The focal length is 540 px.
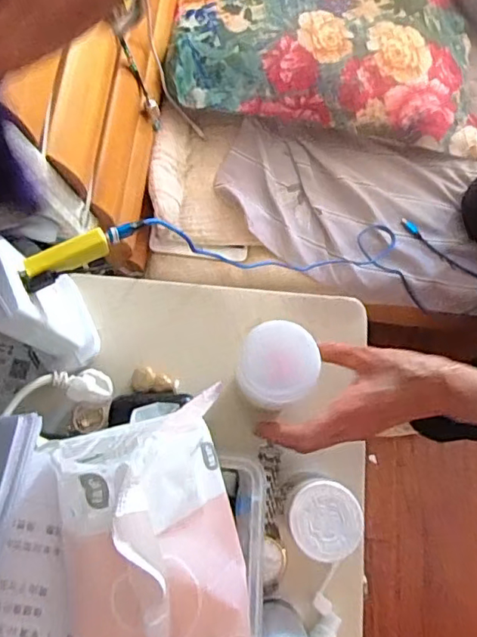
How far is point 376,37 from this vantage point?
0.690 meters

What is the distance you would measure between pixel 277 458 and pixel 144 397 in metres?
0.129

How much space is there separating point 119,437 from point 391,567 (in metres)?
0.926

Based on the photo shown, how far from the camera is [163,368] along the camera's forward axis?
50.1 cm

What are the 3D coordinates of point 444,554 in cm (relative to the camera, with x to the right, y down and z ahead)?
(38.7, 43.9, 108.6)

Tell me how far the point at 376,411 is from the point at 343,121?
0.434 metres

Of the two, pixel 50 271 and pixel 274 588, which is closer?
pixel 50 271

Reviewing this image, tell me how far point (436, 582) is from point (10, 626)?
946 mm

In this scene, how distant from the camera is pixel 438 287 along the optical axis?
0.709 metres

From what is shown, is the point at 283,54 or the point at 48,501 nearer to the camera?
the point at 48,501

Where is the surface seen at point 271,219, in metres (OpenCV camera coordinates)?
(0.043, -0.135, 0.709)

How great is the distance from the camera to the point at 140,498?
10.89 inches

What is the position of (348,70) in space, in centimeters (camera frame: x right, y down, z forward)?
(14.5, -32.6, 67.8)

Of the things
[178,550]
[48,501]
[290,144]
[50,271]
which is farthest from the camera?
[290,144]

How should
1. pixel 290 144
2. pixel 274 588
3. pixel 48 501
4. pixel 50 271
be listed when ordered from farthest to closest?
pixel 290 144 > pixel 274 588 > pixel 50 271 > pixel 48 501

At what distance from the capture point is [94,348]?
493 millimetres

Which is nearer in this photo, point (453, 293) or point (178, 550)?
point (178, 550)

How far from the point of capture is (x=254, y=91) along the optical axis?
67.5 centimetres

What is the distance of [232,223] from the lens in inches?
28.07

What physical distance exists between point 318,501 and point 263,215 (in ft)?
1.365

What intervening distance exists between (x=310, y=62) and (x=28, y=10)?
23.12 inches

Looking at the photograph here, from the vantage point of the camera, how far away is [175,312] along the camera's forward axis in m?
0.517

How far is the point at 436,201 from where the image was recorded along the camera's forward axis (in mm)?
734
